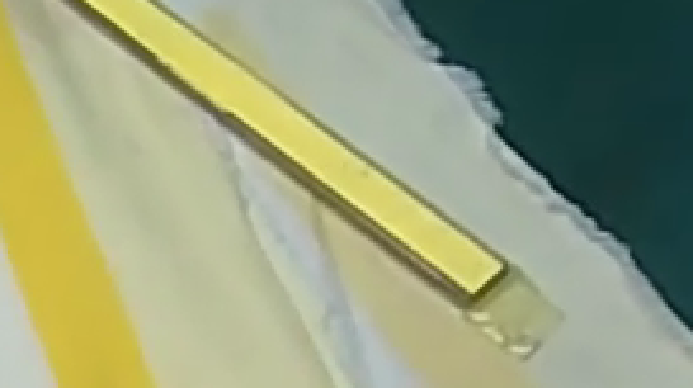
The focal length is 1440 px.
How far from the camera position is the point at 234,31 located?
1.066 ft

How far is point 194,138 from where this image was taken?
30.5 cm

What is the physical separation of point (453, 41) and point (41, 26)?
0.092 m

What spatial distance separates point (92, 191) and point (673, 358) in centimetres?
11.7

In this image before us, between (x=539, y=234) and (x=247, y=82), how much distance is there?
0.228 feet

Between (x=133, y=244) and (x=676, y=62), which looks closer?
(x=133, y=244)

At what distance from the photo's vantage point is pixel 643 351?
278mm

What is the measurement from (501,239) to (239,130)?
0.059 meters

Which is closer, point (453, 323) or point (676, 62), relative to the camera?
point (453, 323)

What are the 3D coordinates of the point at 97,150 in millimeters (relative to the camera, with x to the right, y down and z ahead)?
(-52, -9, 298)

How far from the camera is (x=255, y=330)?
277mm

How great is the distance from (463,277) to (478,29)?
6.7 cm

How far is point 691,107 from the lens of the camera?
319 millimetres

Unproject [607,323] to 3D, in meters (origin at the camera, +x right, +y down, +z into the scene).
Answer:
(0.050, 0.025, 0.283)

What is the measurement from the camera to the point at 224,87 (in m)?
0.308

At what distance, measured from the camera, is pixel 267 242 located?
28.9 centimetres

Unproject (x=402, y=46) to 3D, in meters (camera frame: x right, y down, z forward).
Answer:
(0.012, -0.033, 0.324)

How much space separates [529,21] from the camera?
32.7 cm

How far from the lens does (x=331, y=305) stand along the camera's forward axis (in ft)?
0.924
